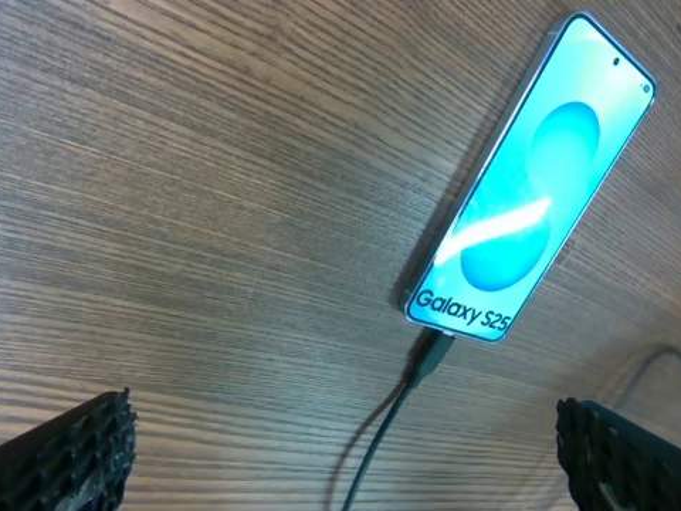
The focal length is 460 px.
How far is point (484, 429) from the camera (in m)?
0.293
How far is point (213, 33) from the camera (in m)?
0.140
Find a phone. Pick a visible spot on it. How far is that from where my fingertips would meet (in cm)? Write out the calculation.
Where the fingertips would meet: at (351, 419), depth: about 9.5 cm
Phone: at (586, 94), depth: about 19.7 cm
Forward = object depth - fingertip depth = 19.7 - 9.5 = 10.2 cm
Right of the fingertips: about 10.0 cm
Down from the fingertips: about -10.4 cm
Total distance = sqrt(forward^2 + right^2 + down^2) = sqrt(10.2^2 + 10.0^2 + (-10.4)^2) = 17.7 cm
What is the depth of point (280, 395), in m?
0.213
